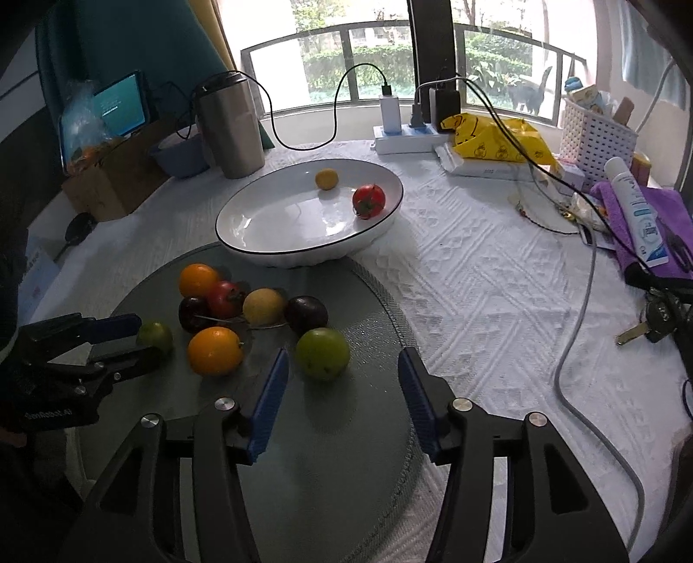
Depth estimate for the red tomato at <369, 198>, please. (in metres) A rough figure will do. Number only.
0.22
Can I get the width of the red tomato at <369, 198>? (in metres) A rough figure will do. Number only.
0.03
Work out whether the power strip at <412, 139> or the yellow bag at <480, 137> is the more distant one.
power strip
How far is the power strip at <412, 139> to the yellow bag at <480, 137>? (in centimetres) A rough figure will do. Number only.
11
